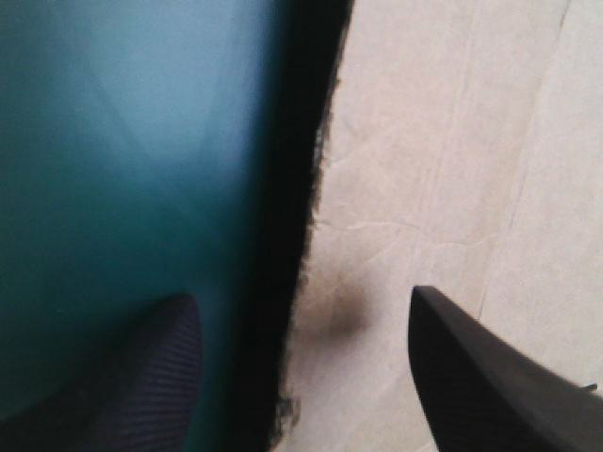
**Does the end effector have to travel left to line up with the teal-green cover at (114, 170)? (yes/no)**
Yes

